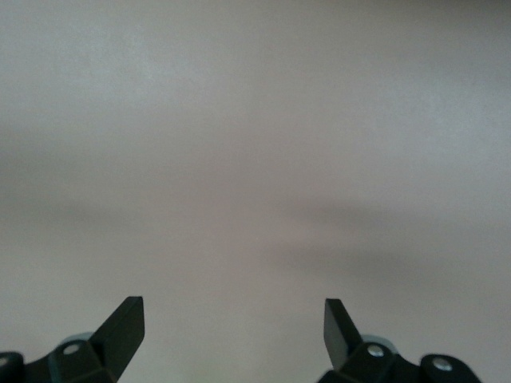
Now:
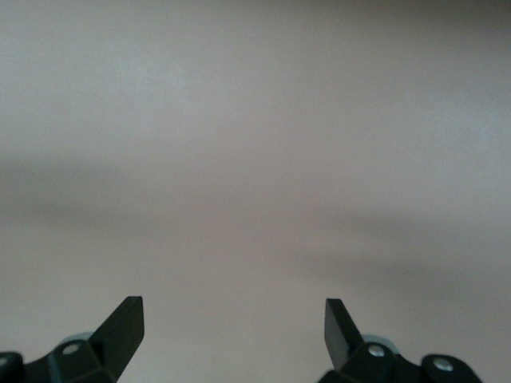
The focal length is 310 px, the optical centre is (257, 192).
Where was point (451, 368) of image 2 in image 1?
on the gripper
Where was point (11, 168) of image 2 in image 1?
out of view
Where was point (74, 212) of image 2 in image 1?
[25, 178]
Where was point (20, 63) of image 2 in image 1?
out of view
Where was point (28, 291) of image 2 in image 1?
out of view
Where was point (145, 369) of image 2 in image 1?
hidden
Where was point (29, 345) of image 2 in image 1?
out of view
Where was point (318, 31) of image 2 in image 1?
out of view
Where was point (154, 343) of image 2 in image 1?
hidden
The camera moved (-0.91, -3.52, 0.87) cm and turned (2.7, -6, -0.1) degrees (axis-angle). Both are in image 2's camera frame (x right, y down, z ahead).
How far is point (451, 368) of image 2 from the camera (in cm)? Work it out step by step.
Match in image 1: it moves with the camera, so can't triangulate
Depth ≈ 9.2 cm
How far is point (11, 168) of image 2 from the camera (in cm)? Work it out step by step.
Match in image 1: out of view, so can't triangulate
Depth ≈ 54.9 cm
